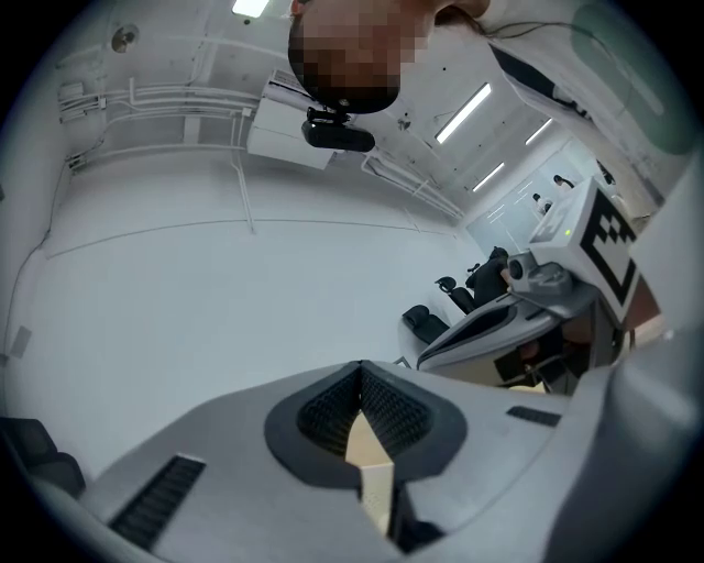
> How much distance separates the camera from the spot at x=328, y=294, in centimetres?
107cm
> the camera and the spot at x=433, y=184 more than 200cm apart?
yep
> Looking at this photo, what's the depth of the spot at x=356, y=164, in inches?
87in
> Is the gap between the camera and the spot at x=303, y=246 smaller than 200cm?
yep
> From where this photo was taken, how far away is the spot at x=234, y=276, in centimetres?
79cm
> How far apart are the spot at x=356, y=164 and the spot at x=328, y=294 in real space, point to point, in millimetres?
2178mm
